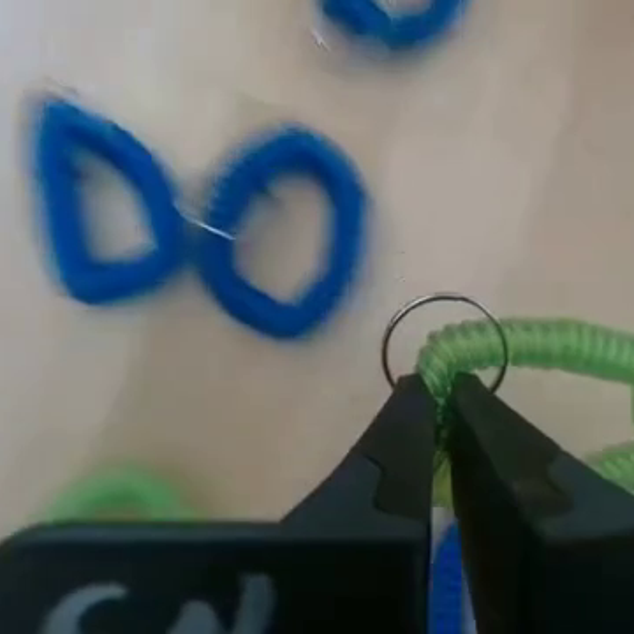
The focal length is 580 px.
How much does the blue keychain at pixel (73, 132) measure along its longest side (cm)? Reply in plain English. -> The longest measurement of the blue keychain at pixel (73, 132) is around 5.3 cm.
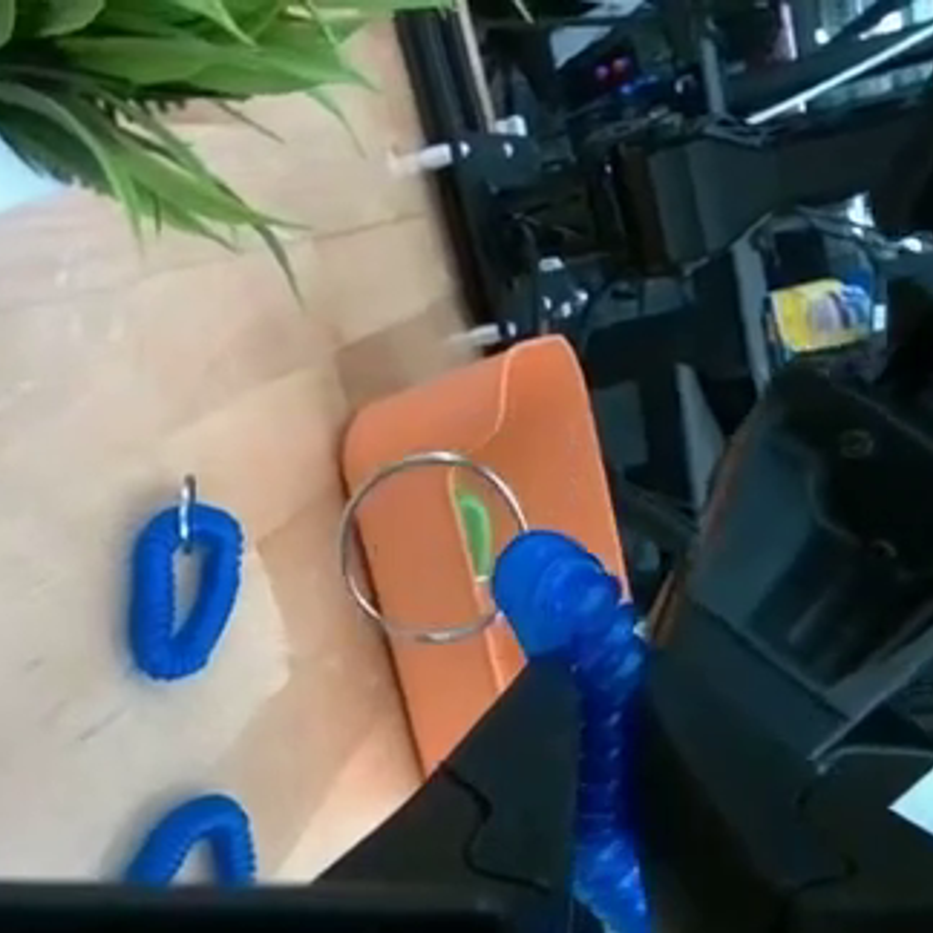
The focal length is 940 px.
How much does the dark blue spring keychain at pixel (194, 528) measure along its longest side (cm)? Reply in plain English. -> The longest measurement of the dark blue spring keychain at pixel (194, 528) is around 6.2 cm.
